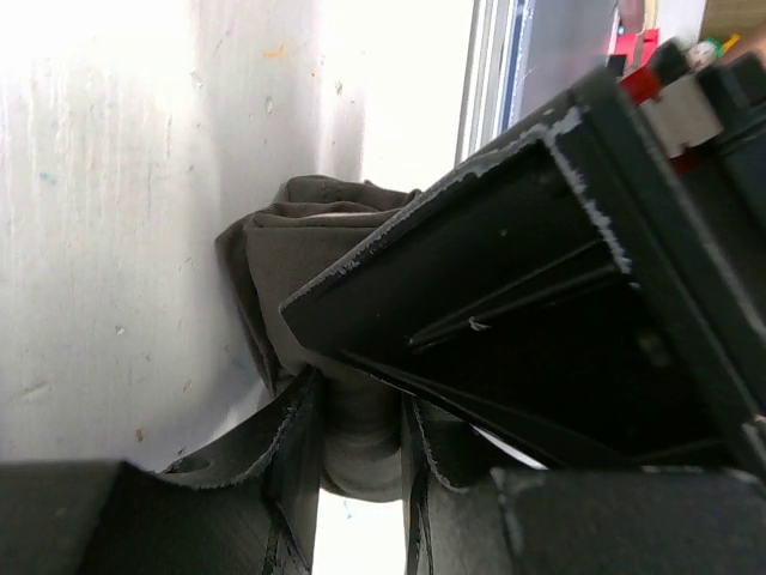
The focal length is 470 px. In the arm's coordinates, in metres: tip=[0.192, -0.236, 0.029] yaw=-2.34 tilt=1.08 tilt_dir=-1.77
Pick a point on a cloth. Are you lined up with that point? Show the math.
Cloth: at (360, 412)
Where the gripper would land if lowered straight down: (296, 346)
Gap right in the picture ~ -0.018 m (as if seen from straight overhead; perspective puts the point's pixel right of the landing spot)
Gap up in the picture ~ -0.001 m
Picture right, in the arm's axes = (cos(yaw), sin(yaw)) = (cos(-2.34), sin(-2.34)) = (-0.696, -0.718)
Picture up, in the arm's axes = (-sin(yaw), cos(yaw)) = (0.718, -0.696)
Move = gap right * picture right + gap up * picture up = -0.018 * (-0.696, -0.718) + (-0.001) * (0.718, -0.696) = (0.012, 0.014) m
New position = tip + move = (0.192, -0.236) + (0.012, 0.014) = (0.204, -0.222) m
Length of the move = sqrt(0.012**2 + 0.014**2) = 0.018 m
Lined up (within 0.02 m)? 0.018 < 0.02, so yes
